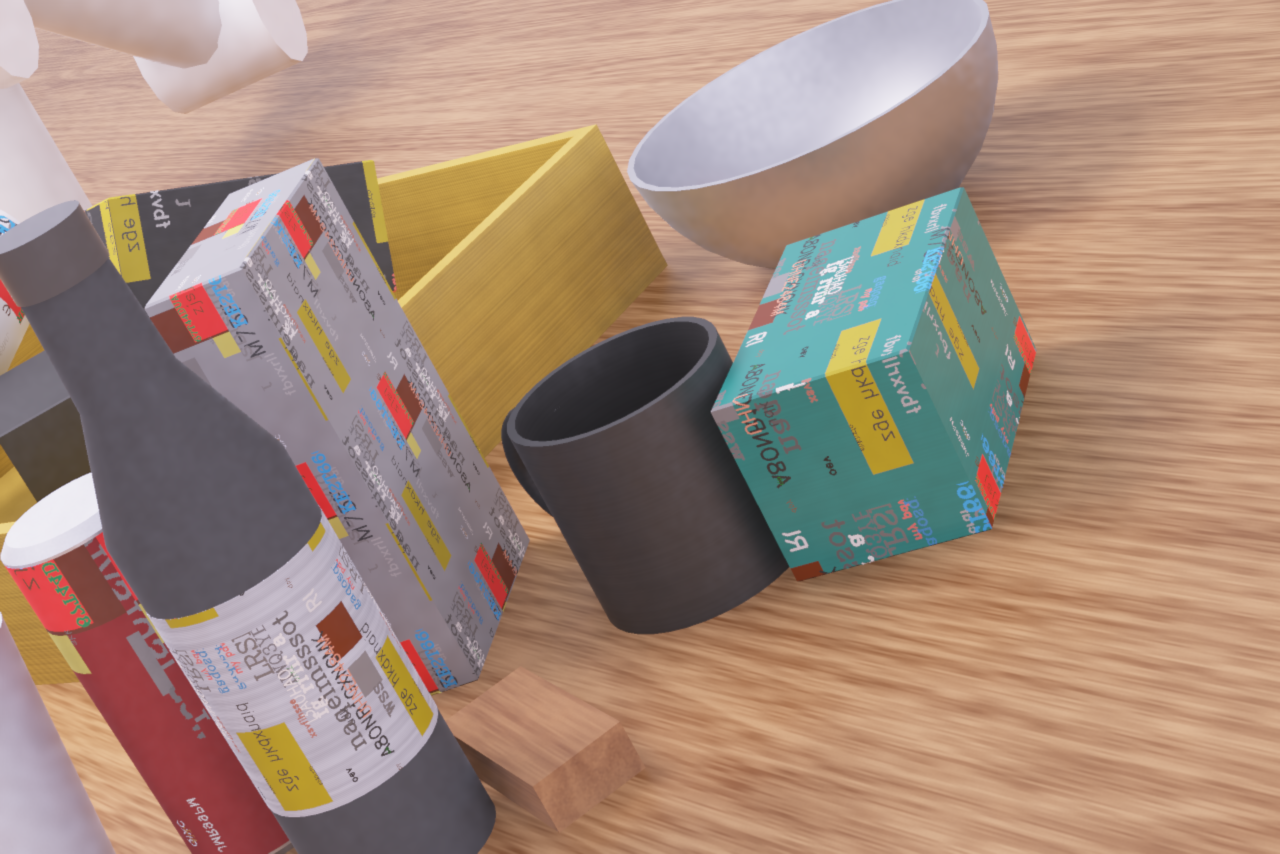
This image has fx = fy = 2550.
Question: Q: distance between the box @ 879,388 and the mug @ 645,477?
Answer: ~8.4 cm.

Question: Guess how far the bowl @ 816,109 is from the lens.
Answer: ~115.6 cm.

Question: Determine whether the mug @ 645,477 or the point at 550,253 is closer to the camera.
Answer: The mug @ 645,477.

